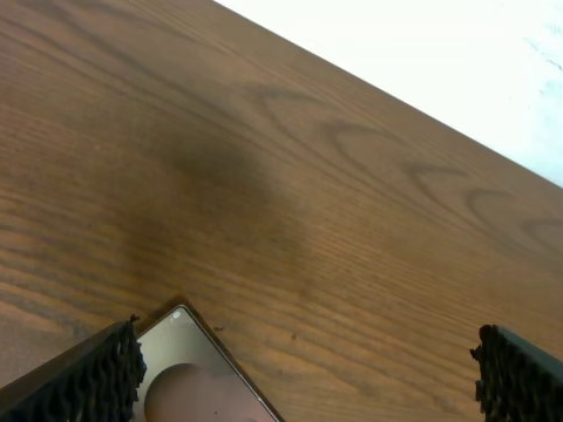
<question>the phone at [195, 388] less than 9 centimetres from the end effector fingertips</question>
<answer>No</answer>
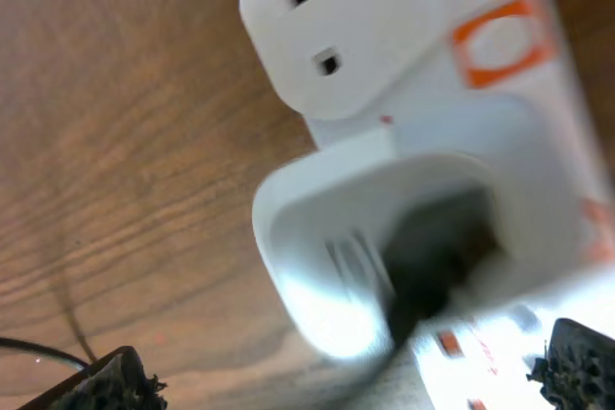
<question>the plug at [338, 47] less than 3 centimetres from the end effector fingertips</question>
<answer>No</answer>
